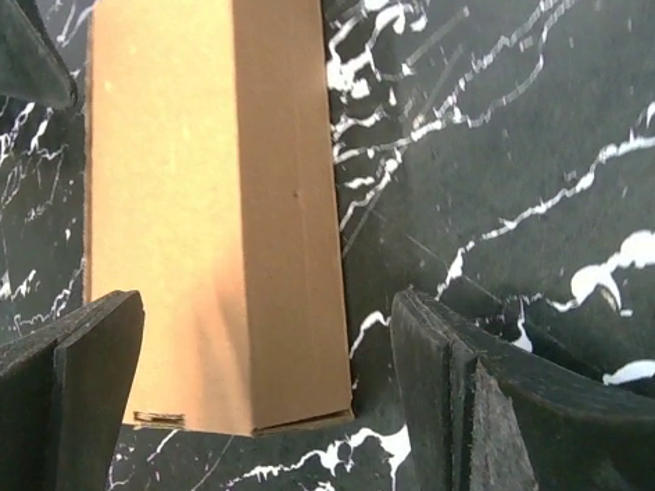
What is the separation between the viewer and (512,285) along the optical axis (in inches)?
6.48

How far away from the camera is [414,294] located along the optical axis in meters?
0.141

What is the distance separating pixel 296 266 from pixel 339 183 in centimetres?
4.3

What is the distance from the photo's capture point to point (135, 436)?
0.278 meters

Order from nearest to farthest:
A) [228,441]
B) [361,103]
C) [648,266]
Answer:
[648,266]
[361,103]
[228,441]

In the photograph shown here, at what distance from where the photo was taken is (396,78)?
0.197 meters

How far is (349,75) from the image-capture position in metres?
0.210

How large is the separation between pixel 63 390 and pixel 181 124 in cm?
11.5

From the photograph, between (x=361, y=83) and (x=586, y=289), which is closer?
(x=586, y=289)

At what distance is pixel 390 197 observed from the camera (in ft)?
0.636

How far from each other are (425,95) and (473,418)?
12.9cm

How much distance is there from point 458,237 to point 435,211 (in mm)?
12

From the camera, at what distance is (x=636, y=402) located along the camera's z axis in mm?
71

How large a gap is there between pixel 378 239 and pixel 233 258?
0.183 ft

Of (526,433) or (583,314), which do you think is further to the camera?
(583,314)

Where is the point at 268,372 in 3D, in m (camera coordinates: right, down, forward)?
(-0.018, 0.038, 0.163)

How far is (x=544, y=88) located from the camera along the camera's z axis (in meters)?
0.164

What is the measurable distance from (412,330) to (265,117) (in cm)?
9.5

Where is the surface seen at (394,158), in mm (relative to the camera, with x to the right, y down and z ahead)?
(23, -31, 194)

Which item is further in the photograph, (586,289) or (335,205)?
(335,205)

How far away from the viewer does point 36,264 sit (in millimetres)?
372

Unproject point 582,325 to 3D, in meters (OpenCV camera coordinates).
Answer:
(0.069, 0.022, 0.152)

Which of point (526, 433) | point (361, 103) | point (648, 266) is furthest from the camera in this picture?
point (361, 103)
